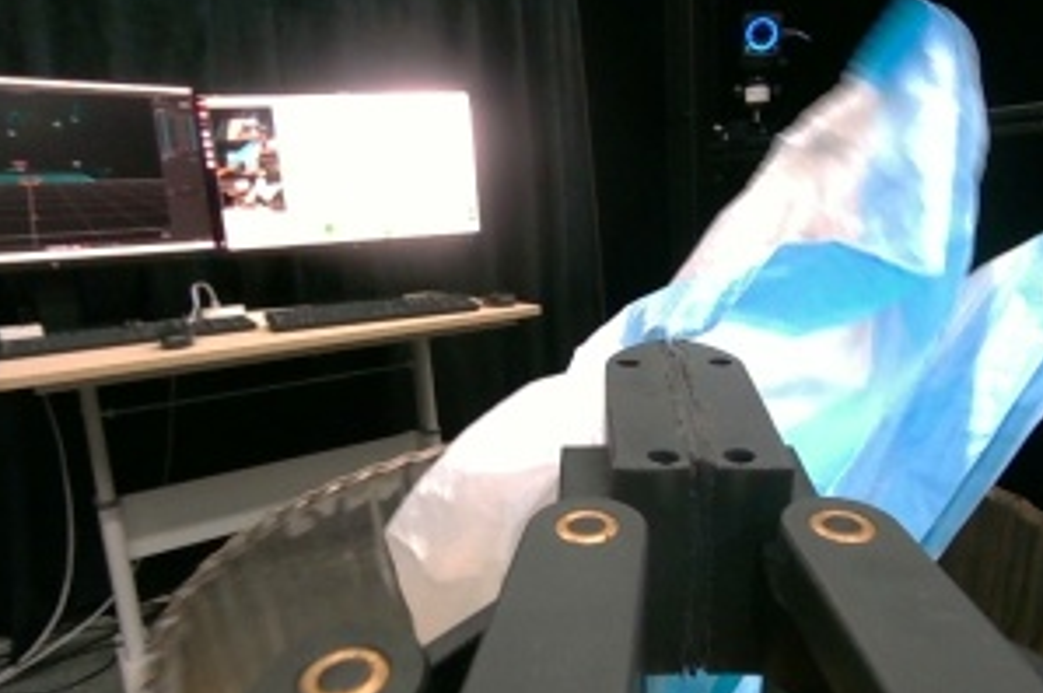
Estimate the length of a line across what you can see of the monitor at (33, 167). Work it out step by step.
Real span ≈ 34.1 cm
Edges: (33, 78), (33, 260)
Apparent span = 260 − 78 = 182 px
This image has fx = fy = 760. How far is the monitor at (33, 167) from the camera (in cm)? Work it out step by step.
Distance from the camera = focal length × real span ÷ apparent span = 760 × 34.1 ÷ 182 = 142.4 cm
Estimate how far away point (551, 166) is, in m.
2.324
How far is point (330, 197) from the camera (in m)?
1.724
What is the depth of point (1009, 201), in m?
1.055
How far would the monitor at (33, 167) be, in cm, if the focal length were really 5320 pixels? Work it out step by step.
Distance from the camera = focal length × real span ÷ apparent span = 5320 × 34.1 ÷ 182 = 996.8 cm
